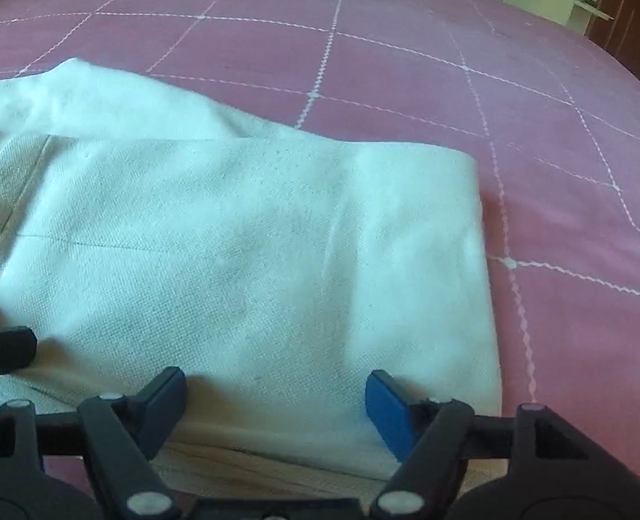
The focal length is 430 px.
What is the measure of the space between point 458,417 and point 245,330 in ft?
0.33

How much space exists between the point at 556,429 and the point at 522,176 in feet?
0.92

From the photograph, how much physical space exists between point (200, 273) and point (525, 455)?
0.15 metres

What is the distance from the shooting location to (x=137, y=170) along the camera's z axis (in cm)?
21.1

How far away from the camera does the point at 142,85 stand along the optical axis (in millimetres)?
273

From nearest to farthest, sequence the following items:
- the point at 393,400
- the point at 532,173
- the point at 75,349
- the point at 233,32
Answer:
1. the point at 393,400
2. the point at 75,349
3. the point at 532,173
4. the point at 233,32

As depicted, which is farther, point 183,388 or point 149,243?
point 149,243

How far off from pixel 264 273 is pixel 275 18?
0.41 metres

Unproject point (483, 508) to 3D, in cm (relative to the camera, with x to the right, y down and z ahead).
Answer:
(2.6, 3.7, 5.3)

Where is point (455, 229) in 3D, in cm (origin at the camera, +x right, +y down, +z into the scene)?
(7.2, -1.7, 22.0)

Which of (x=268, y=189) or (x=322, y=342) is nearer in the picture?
(x=322, y=342)

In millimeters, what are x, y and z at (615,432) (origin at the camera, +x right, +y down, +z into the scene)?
(156, 85, 168)

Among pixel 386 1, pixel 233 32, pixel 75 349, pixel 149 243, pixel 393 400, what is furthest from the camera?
pixel 386 1

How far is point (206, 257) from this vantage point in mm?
188

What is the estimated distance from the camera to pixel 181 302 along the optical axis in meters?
0.17

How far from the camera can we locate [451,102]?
375mm

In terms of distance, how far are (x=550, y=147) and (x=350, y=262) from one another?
28.8cm

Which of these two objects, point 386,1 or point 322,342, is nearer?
point 322,342

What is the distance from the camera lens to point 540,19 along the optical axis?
1.00 m

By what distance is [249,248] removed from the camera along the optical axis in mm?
194

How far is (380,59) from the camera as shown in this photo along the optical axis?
0.41 metres

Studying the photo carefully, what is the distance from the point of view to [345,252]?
20.1 centimetres

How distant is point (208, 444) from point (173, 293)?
0.07 metres
